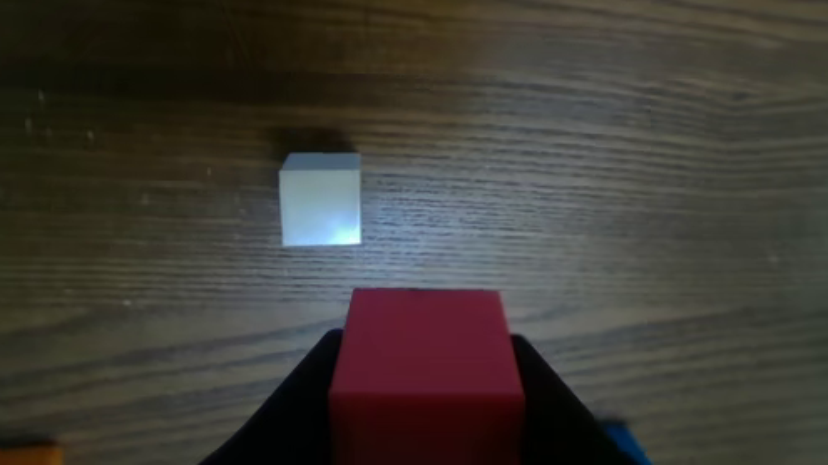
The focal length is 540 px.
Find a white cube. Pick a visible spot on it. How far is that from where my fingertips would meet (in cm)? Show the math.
Where the fingertips would meet: at (419, 365), depth ≈ 9.6 cm
White cube: at (320, 174), depth ≈ 17.1 cm
Ahead = object depth − fingertip depth = 17.1 − 9.6 = 7.5 cm
Right of the fingertips ≈ -3.1 cm
Down from the fingertips ≈ -3.3 cm
Distance = √(ahead² + right² + down²) = √(7.5² + (-3.1)² + (-3.3)²) = 8.8 cm
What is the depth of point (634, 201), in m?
0.22
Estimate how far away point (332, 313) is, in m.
0.21
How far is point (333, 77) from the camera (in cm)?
19.2
